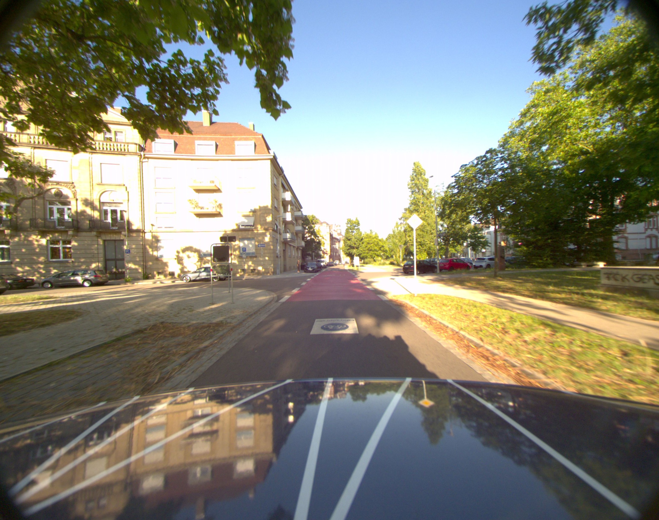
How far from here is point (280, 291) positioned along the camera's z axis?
13.1 m

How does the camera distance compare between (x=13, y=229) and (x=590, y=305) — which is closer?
(x=590, y=305)

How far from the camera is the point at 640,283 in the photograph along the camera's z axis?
626cm

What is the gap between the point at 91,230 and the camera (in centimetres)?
2393

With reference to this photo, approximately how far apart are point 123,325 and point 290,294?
6459 mm

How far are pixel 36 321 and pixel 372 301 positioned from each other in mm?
9976

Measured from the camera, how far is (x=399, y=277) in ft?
60.5

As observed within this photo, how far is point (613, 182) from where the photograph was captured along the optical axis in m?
16.5

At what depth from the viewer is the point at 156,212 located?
26.0m

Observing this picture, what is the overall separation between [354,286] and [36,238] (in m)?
32.5

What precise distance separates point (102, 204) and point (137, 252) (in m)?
6.15

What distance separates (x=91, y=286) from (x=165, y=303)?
1834cm

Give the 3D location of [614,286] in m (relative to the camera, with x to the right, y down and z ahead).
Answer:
(8.37, 0.71, 6.84)

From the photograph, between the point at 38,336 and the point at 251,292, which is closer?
the point at 38,336

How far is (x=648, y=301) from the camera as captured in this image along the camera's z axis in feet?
19.8

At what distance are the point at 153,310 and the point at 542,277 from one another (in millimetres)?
17492

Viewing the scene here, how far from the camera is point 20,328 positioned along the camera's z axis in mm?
5676

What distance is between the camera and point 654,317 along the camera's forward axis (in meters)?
4.89

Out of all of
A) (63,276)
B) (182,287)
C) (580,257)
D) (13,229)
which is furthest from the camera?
(13,229)

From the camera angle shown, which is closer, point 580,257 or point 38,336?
point 38,336

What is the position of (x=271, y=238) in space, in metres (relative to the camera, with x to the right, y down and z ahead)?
(-7.03, -2.83, 27.25)

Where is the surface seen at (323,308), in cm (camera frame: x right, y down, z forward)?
(-26, 158, 788)

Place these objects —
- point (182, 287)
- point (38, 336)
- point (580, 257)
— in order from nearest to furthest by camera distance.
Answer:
point (38, 336) → point (182, 287) → point (580, 257)
